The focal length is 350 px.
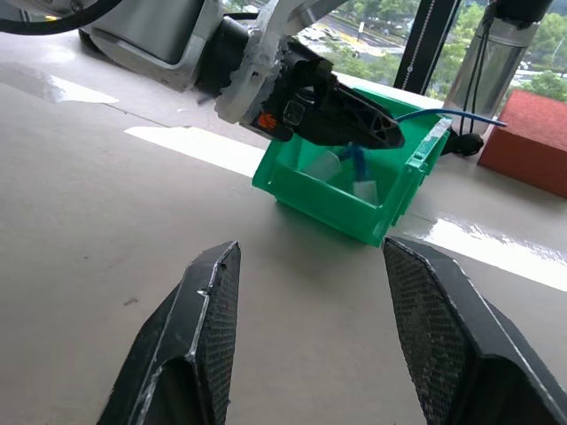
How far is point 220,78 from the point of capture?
0.22 metres

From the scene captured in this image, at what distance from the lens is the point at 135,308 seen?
22.0 cm

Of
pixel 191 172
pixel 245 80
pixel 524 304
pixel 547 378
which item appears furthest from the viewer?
pixel 191 172

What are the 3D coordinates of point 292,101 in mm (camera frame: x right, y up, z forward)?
(9, 76, 237)

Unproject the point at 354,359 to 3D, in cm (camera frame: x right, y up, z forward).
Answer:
(4.6, -8.9, 21.1)

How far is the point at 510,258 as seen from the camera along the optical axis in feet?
1.00

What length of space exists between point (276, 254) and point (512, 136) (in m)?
0.35

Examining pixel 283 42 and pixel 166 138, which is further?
pixel 166 138

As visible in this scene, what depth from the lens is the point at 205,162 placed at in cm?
36.4

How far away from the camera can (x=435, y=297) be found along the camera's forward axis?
7.0cm

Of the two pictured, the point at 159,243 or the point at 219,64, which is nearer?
the point at 219,64

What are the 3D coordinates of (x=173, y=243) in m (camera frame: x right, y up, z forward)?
(-0.082, -0.023, 0.269)

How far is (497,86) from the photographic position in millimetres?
473

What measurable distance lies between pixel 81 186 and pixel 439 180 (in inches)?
14.85

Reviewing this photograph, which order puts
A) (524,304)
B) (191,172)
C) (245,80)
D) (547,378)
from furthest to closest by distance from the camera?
(191,172) → (524,304) → (245,80) → (547,378)

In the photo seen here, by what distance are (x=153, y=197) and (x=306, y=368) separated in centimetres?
19.7

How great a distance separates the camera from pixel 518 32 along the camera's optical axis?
1.447ft

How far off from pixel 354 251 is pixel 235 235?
0.322 feet

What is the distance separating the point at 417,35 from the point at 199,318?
936mm

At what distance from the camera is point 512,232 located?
336 mm

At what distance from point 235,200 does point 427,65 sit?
2.436ft

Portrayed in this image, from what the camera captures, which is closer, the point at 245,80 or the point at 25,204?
the point at 245,80

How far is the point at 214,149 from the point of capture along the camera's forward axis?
0.39 meters
